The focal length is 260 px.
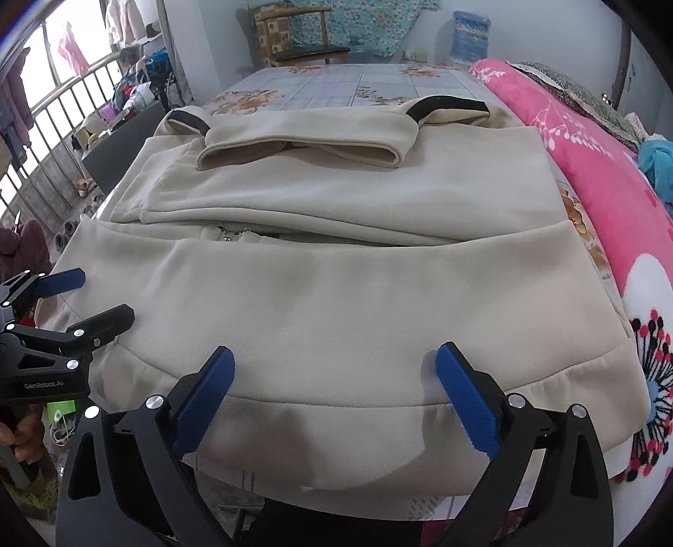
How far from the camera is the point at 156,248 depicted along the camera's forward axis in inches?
6.20

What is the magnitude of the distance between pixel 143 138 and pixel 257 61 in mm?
1054

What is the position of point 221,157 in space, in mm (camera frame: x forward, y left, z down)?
(199, 100, -108)

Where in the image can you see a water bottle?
[470, 30]

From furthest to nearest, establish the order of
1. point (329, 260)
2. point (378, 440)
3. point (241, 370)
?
point (329, 260) > point (241, 370) > point (378, 440)

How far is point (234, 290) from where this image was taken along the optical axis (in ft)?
0.440

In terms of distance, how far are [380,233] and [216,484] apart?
0.167 metres

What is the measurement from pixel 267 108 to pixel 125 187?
0.757ft

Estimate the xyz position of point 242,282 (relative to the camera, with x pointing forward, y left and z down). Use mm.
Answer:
(136, 50, 2)

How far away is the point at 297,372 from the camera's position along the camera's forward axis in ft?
0.367

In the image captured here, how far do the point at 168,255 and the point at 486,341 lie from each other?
0.198m

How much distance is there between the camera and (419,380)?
10.4 cm

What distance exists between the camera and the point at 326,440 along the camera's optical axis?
0.093 meters

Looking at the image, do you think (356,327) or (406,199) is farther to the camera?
(406,199)

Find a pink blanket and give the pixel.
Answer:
(589, 160)

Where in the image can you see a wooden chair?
(294, 38)

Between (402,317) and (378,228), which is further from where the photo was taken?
(378,228)

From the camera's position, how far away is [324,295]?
0.431 feet

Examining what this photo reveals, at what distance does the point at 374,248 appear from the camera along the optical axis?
14.0 centimetres

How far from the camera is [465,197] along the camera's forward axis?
142 millimetres
